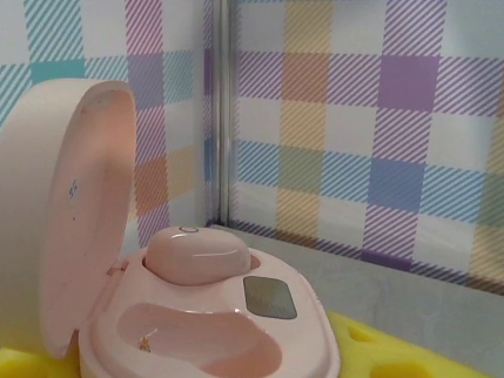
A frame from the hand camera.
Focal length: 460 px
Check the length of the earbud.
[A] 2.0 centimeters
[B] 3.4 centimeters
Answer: [A]
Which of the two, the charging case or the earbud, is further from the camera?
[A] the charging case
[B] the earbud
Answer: [B]
